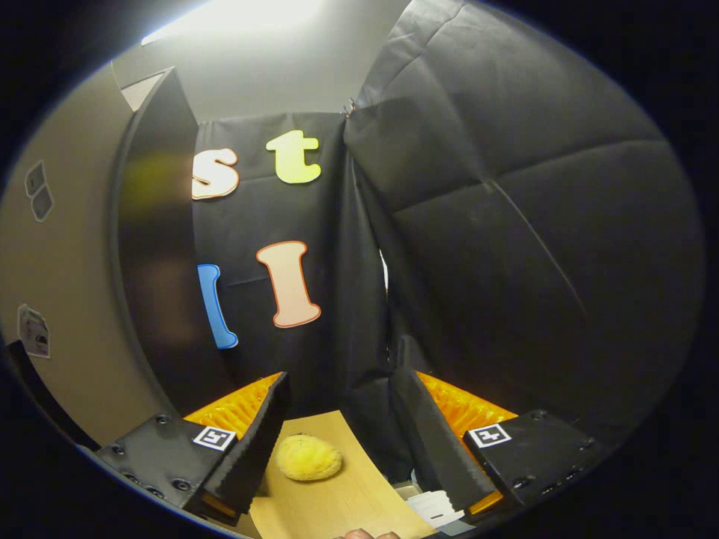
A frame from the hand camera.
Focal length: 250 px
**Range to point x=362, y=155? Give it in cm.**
I'd estimate 64.4 cm.

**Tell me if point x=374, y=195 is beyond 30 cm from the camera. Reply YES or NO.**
YES

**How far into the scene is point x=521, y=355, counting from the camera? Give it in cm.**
It's about 28.7 cm away.

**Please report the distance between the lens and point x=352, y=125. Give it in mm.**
720 mm or so.

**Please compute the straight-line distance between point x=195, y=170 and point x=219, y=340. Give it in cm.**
Best guess: 62.0 cm.

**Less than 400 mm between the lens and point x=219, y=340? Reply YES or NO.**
NO

